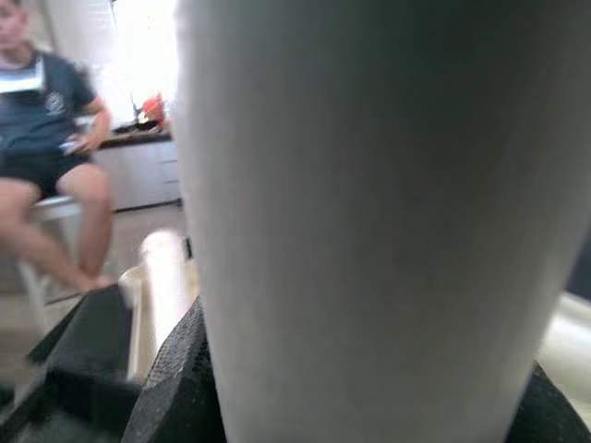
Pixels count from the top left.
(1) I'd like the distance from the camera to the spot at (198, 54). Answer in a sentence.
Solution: The range from the camera to the spot at (198, 54) is 4.1 cm.
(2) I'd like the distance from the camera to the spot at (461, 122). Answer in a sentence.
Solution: The picture puts the spot at (461, 122) at a depth of 3.8 cm.
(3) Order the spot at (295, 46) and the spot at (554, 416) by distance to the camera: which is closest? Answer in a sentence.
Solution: In the depth comparison of the spot at (295, 46) and the spot at (554, 416), the closer one is the spot at (295, 46).
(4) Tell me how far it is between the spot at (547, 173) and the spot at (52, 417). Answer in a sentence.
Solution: The distance separating the spot at (547, 173) and the spot at (52, 417) is roughly 36.8 cm.
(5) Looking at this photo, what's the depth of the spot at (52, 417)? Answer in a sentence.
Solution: From the viewpoint of this photo, the spot at (52, 417) is 29.1 cm away.
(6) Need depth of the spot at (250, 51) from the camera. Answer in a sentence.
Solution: Along the camera's viewing axis, the spot at (250, 51) is 3.8 cm out.
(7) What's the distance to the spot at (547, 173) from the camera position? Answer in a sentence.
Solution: The range from the camera to the spot at (547, 173) is 4.2 cm.
